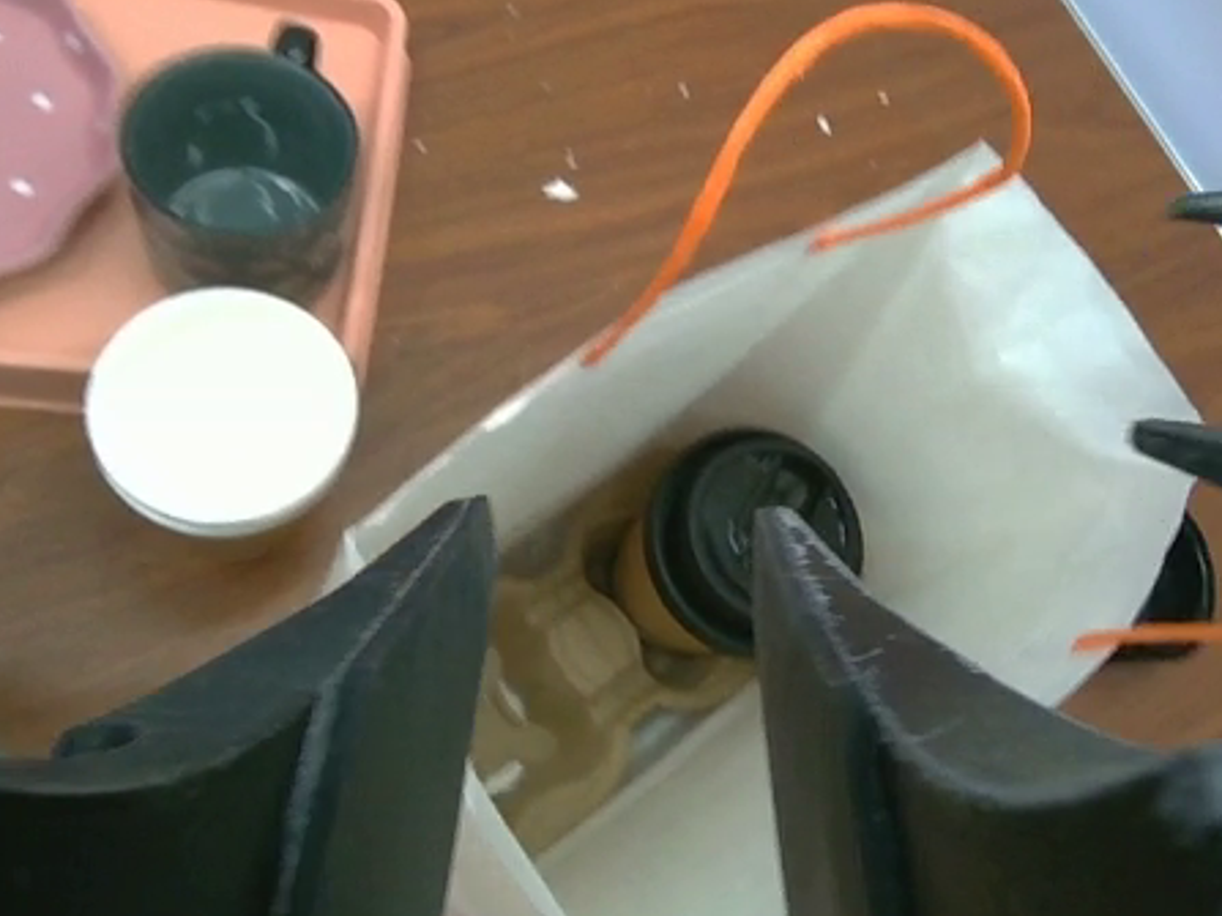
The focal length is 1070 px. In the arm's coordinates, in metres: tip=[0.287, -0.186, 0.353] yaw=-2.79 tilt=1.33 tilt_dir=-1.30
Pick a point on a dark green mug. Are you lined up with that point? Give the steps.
Dark green mug: pixel (239, 176)
Spot straight below the gripper: (385, 770)
Gap right in the image: about -0.096 m
Gap up in the image: about 0.235 m
Image right, in the arm's axes = (cos(yaw), sin(yaw)) = (cos(-2.79), sin(-2.79)) = (-0.939, -0.344)
Image up, in the arm's axes = (-sin(yaw), cos(yaw)) = (0.344, -0.939)
Move = gap right * image right + gap up * image up = -0.096 * (-0.939, -0.344) + 0.235 * (0.344, -0.939) = (0.171, -0.188) m
New position = tip + move = (0.287, -0.186) + (0.171, -0.188) = (0.458, -0.374) m
Distance to move = sqrt(0.171^2 + (-0.188)^2) = 0.254 m
Lined up (within 0.02 m)? 0.254 >= 0.02, so no
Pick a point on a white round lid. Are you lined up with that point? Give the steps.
White round lid: pixel (220, 408)
Spot straight below the gripper: (385, 770)
Gap right in the image: about -0.079 m
Gap up in the image: about 0.107 m
Image right, in the arm's axes = (cos(yaw), sin(yaw)) = (cos(-2.79), sin(-2.79)) = (-0.939, -0.344)
Image up, in the arm's axes = (-sin(yaw), cos(yaw)) = (0.344, -0.939)
Move = gap right * image right + gap up * image up = -0.079 * (-0.939, -0.344) + 0.107 * (0.344, -0.939) = (0.111, -0.073) m
New position = tip + move = (0.287, -0.186) + (0.111, -0.073) = (0.398, -0.259) m
Distance to move = sqrt(0.111^2 + (-0.073)^2) = 0.133 m
Lined up (within 0.02 m)? 0.133 >= 0.02, so no
